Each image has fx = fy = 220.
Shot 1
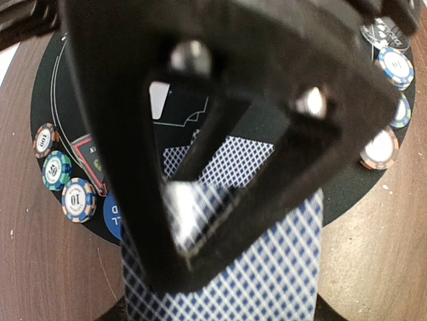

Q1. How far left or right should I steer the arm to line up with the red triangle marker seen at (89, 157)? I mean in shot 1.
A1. 4.8 in to the left

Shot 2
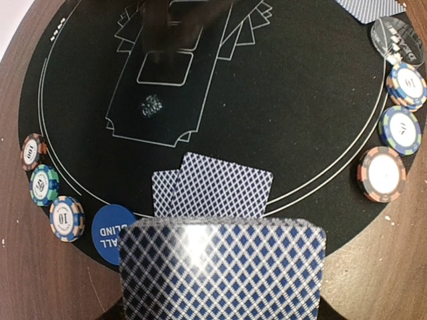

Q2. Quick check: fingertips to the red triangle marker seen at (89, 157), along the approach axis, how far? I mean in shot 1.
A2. 4.1 in

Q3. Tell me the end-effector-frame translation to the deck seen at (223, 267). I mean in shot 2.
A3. 0.0 in to the right / 1.4 in up / 0.8 in back

